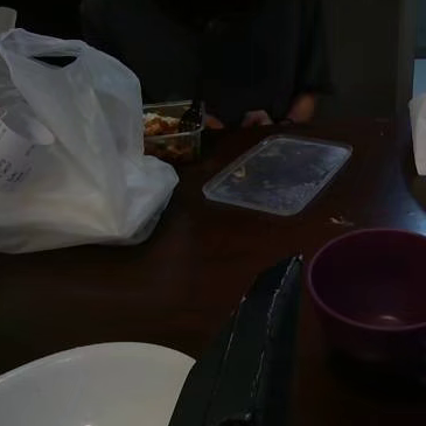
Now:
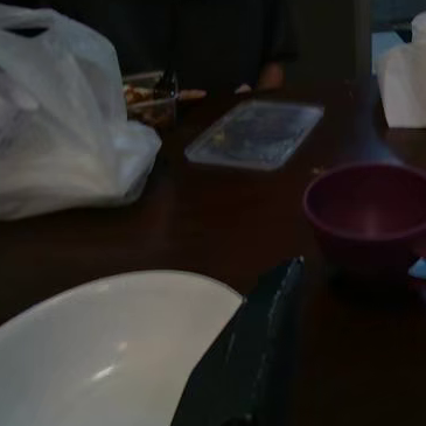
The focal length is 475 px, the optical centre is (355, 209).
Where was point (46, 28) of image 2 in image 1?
[75, 58]
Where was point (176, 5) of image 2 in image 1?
[216, 31]
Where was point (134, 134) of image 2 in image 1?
[150, 171]
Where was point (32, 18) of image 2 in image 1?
[63, 47]
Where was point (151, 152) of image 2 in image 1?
[165, 189]
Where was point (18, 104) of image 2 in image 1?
[32, 138]
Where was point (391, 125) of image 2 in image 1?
[421, 172]
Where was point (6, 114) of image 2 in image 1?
[18, 149]
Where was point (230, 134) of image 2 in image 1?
[251, 173]
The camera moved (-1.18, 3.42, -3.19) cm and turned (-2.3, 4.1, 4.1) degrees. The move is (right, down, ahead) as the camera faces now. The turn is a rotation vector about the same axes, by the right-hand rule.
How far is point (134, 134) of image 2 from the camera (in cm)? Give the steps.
Match in image 1: (150, 171)
Lens distortion: small
Corrected for the turn = (150, 171) rotated by (2.3, -4.1, -4.1) degrees = (105, 167)
Shift in y = 167 − 134 = 33 px
Pixels from centre = 167 − 209 = -42 px
Depth = (focal length × move down − pixels from centre × move ahead) ÷ shift = (475 × 3.42 − (-42) × (-3.19)) ÷ 33 = (1624.5 − 133.98) ÷ 33 = 1490.52 ÷ 33 = 45.2 cm
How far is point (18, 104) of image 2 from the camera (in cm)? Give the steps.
Match in image 1: (32, 138)
Lens distortion: small
Corrected for the turn = (32, 138) rotated by (2.3, -4.1, -4.1) degrees = (-28, 140)
Shift in x = -28 − 18 = -46 px
Pixels from centre = -28 − 355 = -383 px
Depth = (focal length × move right − pixels from centre × move ahead) ÷ shift = (475 × (-1.18) − (-383) × (-3.19)) ÷ (-46) = (-560.5 − 1221.77) ÷ (-46) = -1782.27 ÷ (-46) = 38.7 cm
